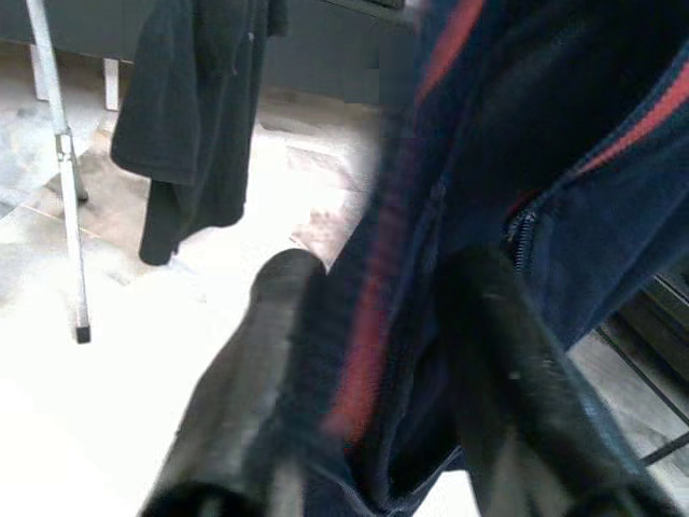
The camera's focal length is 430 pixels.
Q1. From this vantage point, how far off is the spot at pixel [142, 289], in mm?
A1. 924

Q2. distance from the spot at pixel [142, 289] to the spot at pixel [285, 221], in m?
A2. 0.458

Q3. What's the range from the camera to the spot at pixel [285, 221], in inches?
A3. 49.4

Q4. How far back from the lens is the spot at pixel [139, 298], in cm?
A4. 90.5

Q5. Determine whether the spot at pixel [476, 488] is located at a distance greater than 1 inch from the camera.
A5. Yep

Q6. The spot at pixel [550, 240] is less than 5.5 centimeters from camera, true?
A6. Nope

